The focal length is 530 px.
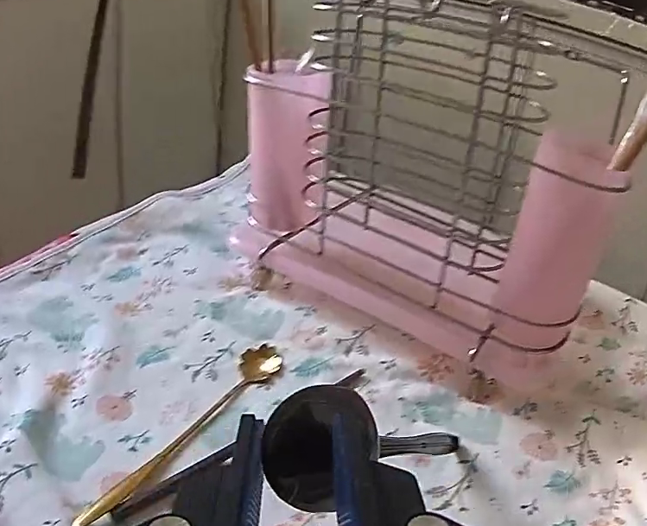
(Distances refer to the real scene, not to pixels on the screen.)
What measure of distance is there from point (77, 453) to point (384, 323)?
23.0cm

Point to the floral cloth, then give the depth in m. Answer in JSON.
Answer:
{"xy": [18, 378], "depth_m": 0.292}

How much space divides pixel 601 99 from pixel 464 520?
0.95 meters

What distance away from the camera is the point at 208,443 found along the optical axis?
0.28m

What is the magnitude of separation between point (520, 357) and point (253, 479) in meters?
0.26

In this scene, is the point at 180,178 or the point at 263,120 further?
the point at 180,178

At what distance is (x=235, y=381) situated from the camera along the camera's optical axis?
0.33 metres

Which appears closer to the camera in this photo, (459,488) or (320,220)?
(459,488)

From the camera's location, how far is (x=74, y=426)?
26.7 cm

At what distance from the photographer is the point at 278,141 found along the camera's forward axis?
377 mm

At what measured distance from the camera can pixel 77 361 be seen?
31.7 cm

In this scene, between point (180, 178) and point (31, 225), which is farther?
point (180, 178)

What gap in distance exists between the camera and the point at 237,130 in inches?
55.26

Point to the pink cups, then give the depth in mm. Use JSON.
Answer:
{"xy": [286, 136], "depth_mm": 375}

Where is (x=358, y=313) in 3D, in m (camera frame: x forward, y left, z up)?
(0.391, -0.026, -0.037)

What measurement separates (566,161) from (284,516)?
0.23 meters

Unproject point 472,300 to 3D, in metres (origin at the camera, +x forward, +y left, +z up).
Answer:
(0.322, -0.093, -0.022)

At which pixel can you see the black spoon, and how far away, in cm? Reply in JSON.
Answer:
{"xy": [305, 447], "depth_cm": 12.3}

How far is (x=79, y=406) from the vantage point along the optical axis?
0.28m

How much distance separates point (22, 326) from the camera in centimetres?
33.5
